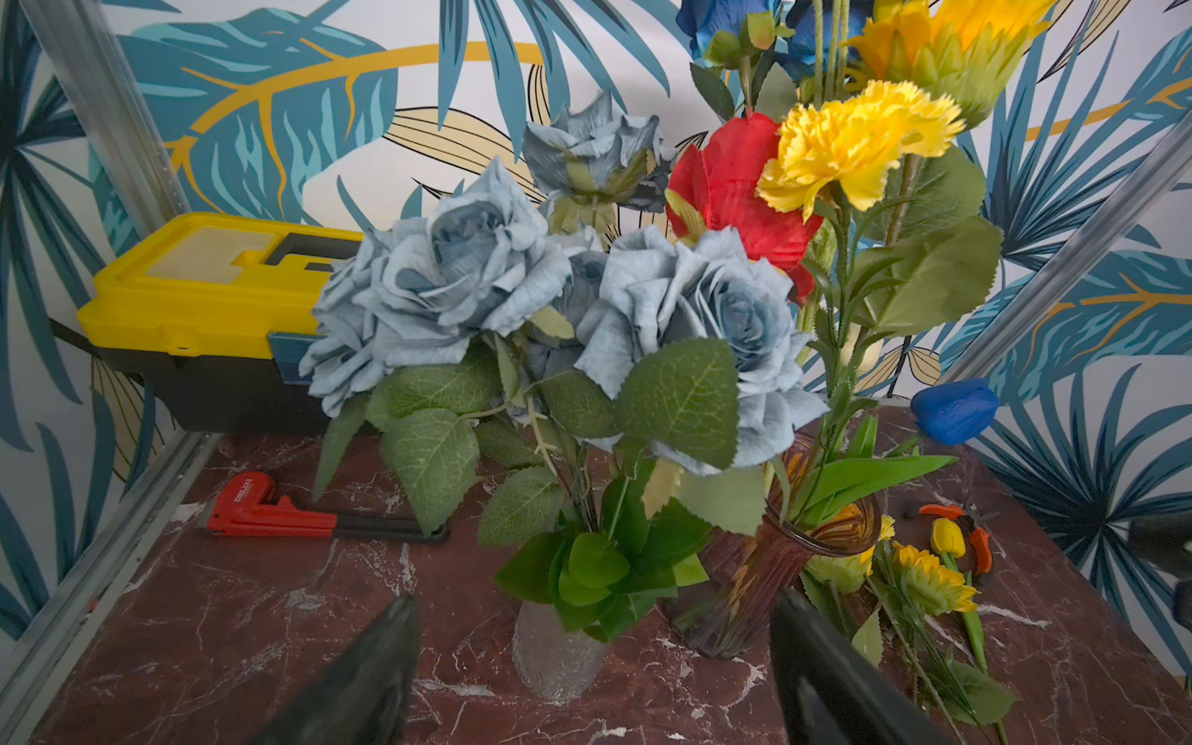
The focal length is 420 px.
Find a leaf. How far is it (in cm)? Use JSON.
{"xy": [428, 446], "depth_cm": 15.8}
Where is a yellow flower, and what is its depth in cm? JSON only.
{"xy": [846, 141], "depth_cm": 15.6}
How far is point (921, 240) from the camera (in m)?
0.190
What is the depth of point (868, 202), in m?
0.159
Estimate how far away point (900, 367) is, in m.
0.779
